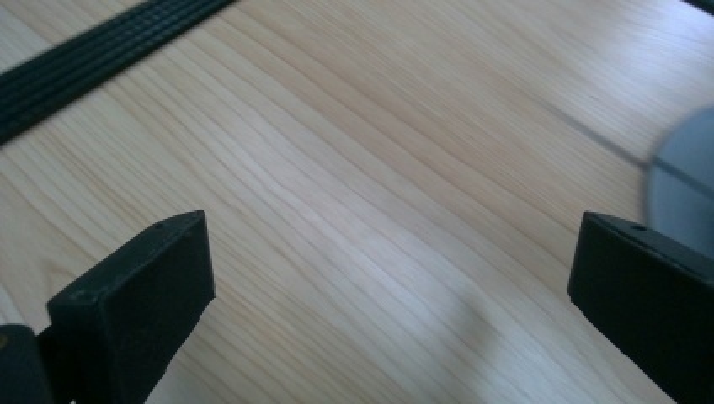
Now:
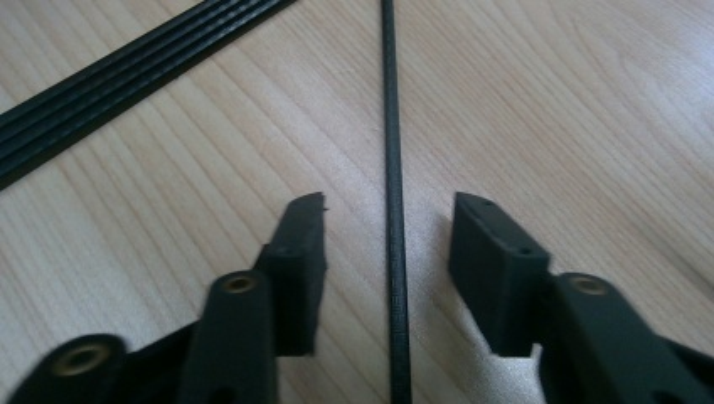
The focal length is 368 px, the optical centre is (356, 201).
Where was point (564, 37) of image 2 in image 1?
out of view
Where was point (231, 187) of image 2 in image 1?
[237, 87]
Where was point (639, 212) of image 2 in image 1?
[518, 80]
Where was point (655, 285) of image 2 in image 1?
[534, 118]
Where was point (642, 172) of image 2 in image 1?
[518, 58]
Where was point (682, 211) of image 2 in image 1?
[545, 78]
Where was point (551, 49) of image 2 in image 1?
out of view
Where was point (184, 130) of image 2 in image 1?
[195, 55]
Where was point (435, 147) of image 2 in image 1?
[380, 53]
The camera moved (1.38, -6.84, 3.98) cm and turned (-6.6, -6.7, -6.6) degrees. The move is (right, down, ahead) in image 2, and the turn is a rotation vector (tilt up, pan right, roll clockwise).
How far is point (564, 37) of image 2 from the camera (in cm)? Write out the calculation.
In image 1: out of view, so can't triangulate
Estimated depth ≈ 13.5 cm
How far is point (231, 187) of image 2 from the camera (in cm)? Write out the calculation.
In image 1: (237, 87)
Lens distortion: small
Without the rotation = (237, 87) rotated by (6.6, 6.7, 6.6) degrees = (295, 32)
Shift in y = 32 - 187 = -155 px
Pixels from centre = 32 - 201 = -169 px
Depth = (focal length * move down - pixels from centre * move ahead) / shift = (368 * (-6.84) - (-169) * 3.98) / (-155) = (-2517.12 - (-672.62)) / (-155) = -1844.5 / (-155) = 11.9 cm
